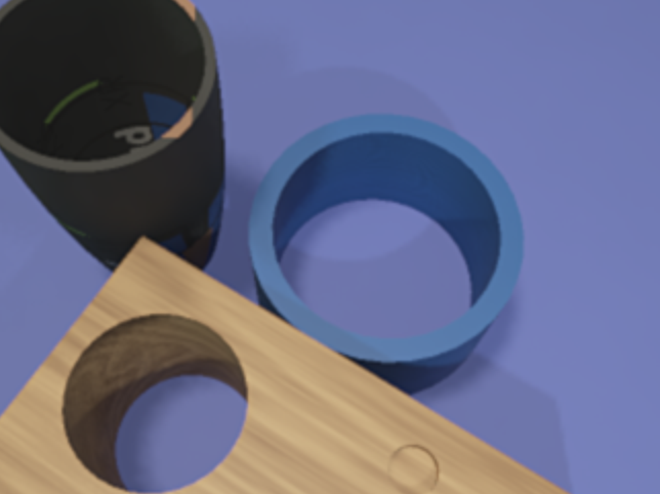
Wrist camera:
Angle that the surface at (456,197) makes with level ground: 90 deg
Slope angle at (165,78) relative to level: 86 deg
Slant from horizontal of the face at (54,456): 0 deg
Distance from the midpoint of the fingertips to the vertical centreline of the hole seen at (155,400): 0.057 m
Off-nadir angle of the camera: 26 deg
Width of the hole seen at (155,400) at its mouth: 0.052 m
